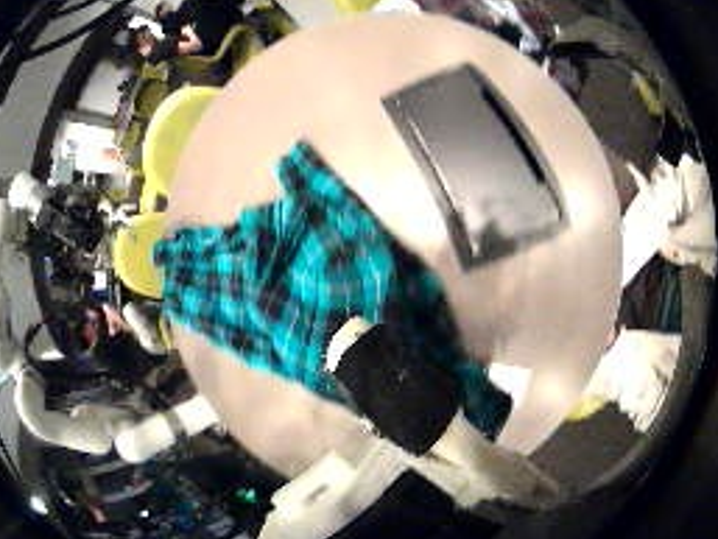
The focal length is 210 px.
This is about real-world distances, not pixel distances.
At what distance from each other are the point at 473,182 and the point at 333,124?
191mm

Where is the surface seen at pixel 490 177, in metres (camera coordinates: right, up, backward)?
(0.137, 0.090, -0.187)

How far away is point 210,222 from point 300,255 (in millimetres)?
244

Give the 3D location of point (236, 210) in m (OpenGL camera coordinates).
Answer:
(-0.209, 0.099, -0.313)

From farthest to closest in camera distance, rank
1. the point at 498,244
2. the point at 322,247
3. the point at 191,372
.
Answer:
the point at 191,372
the point at 322,247
the point at 498,244

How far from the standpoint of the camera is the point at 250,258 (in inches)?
8.60

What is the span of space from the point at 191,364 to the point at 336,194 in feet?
1.779

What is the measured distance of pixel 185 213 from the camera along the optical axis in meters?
0.383

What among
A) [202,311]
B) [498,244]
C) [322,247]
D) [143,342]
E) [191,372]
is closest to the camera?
[498,244]

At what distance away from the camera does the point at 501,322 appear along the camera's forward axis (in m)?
0.193

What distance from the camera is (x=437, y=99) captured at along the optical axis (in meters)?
0.194

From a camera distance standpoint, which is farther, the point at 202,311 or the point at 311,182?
the point at 202,311

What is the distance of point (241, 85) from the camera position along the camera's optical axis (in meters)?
0.309

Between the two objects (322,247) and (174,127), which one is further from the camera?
(174,127)

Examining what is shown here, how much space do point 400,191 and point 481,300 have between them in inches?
5.57

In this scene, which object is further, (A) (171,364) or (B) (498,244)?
(A) (171,364)

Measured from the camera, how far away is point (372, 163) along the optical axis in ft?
0.753

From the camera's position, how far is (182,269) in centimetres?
34.5

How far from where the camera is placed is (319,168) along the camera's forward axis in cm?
24.4

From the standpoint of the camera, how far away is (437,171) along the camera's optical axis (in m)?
0.205

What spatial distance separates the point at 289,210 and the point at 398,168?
0.132 metres

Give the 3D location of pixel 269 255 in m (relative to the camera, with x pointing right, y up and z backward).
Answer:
(-0.102, 0.015, -0.227)

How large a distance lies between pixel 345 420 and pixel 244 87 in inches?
25.05
